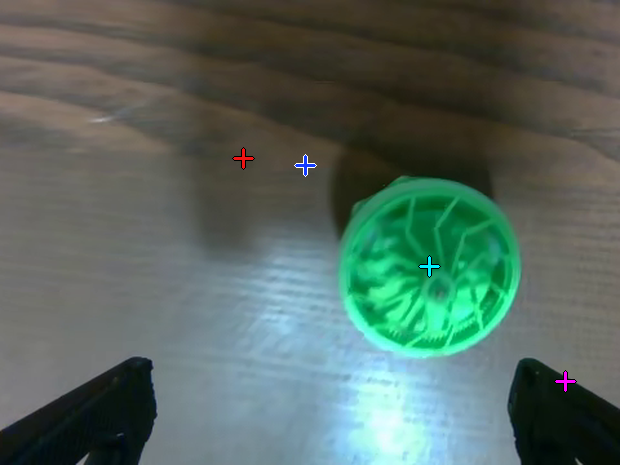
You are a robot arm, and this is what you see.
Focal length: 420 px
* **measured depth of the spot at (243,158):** 136 millimeters.
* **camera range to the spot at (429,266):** 109 millimeters.
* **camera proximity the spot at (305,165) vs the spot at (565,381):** The spot at (565,381).
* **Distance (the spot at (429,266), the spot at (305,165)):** 52 millimeters.
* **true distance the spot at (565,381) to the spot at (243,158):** 106 millimeters.
